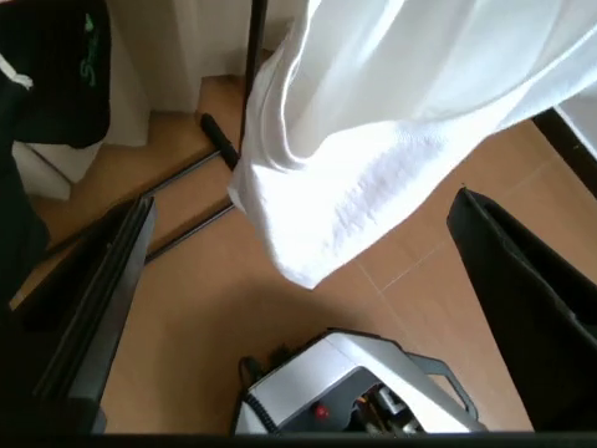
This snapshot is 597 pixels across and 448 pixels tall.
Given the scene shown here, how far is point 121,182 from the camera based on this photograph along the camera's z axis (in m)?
1.15

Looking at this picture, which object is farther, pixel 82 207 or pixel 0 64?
pixel 82 207

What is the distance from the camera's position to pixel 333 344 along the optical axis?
0.93 metres

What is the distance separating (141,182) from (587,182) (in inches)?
55.37

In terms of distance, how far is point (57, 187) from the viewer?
3.348 feet

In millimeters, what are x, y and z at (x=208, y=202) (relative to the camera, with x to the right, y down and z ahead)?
(-269, -65, 1186)

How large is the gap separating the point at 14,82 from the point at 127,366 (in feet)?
2.83

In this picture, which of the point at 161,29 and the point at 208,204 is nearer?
the point at 161,29

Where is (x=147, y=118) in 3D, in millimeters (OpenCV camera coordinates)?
(-443, -308, 1157)

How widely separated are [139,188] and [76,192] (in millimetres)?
178

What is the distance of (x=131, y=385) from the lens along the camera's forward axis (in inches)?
40.86

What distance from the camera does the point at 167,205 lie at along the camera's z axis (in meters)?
1.16

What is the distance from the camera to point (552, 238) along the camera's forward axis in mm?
1322

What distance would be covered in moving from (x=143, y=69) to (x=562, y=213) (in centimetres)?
132.5

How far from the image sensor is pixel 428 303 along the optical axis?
1.21 m

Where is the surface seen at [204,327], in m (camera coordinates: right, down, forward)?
(-0.262, 0.286, 1.107)

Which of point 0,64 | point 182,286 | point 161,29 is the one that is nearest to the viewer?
point 0,64

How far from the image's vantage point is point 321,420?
91.0cm

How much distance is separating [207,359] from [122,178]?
571 mm

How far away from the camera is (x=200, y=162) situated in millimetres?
1198

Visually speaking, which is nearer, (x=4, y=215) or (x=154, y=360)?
(x=4, y=215)

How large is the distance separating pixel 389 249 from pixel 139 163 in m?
0.79

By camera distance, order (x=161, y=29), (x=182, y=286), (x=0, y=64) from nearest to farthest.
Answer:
(x=0, y=64) < (x=161, y=29) < (x=182, y=286)
